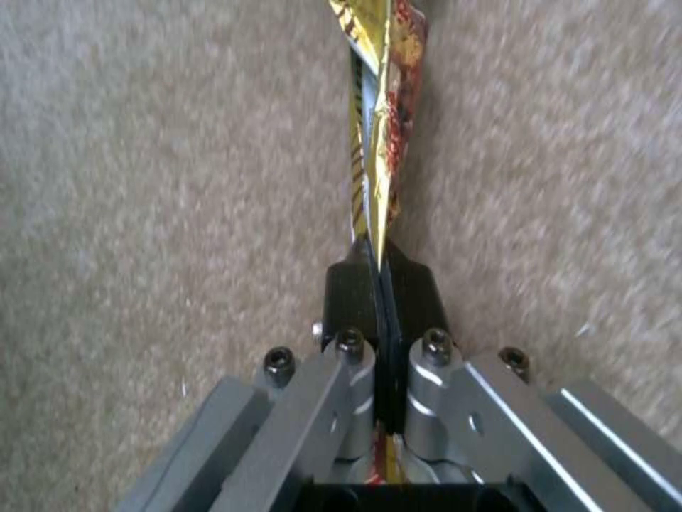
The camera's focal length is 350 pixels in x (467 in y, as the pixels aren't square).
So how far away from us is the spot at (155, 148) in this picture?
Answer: Around 161 mm.
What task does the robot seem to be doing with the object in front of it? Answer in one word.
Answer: Grasping
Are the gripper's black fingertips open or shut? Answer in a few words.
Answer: Shut, or nearly so
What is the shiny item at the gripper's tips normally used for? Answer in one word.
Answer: Packaging
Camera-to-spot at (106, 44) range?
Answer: Looks like 180 mm.
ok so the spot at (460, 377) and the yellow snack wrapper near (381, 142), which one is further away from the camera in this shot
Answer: the yellow snack wrapper near (381, 142)
